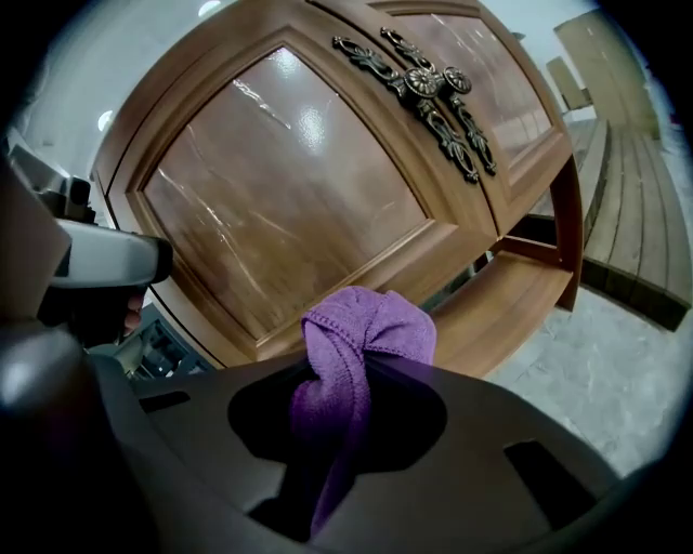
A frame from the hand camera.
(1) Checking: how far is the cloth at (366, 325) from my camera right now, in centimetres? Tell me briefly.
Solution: Depth: 9.4 centimetres.
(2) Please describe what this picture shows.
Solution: A dark gripper holds a purple cloth in front of a wooden cabinet with panelled doors and ornate metal handles, seen through a wide-angle lens.
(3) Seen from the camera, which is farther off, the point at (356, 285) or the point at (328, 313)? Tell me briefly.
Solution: The point at (356, 285), I'd say.
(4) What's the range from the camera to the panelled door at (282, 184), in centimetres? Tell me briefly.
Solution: 9.4 centimetres, roughly.
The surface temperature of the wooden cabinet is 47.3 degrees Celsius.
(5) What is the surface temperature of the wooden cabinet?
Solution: The surface temperature of the wooden cabinet is 47.3 degrees Celsius.
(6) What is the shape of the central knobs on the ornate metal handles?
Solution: Round, like a flower
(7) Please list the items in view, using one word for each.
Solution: Cloth, cabinet, doors, handles, gripper, floor
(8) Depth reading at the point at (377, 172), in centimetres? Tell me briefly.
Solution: That's 9.5 centimetres.
